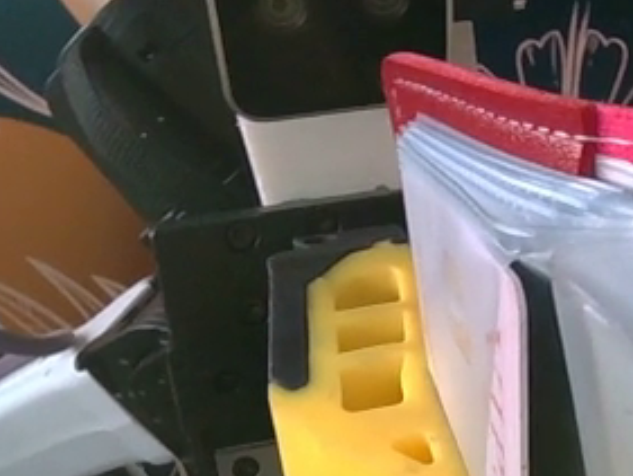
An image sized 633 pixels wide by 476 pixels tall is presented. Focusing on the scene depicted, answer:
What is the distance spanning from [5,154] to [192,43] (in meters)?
0.496

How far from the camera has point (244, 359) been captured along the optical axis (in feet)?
0.602

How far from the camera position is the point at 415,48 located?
168 mm

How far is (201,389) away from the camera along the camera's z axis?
0.608 feet

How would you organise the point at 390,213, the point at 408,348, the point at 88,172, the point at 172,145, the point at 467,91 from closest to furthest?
the point at 467,91, the point at 408,348, the point at 390,213, the point at 172,145, the point at 88,172

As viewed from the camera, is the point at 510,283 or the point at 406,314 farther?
the point at 406,314

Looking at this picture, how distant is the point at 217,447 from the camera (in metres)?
0.192

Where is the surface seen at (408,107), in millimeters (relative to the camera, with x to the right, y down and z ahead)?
(12, -17, 119)

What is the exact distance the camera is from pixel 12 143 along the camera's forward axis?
2.283 feet

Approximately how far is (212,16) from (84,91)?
0.317 feet

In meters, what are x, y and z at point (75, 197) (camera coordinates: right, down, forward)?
(-0.178, -0.028, 0.707)

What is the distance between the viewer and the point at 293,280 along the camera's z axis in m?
0.153

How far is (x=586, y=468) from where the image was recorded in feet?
0.257

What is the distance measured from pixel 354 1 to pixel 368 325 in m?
0.059

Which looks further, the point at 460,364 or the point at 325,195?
the point at 325,195

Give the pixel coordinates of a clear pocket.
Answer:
(629, 452)

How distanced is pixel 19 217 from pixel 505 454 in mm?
678

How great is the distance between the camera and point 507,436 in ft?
0.274
